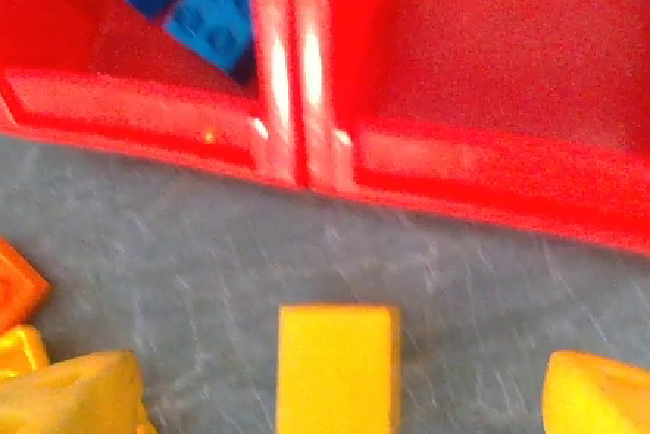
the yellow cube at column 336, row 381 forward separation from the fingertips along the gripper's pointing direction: 2 inches
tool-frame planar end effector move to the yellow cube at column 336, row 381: 0 inches left, 2 inches down
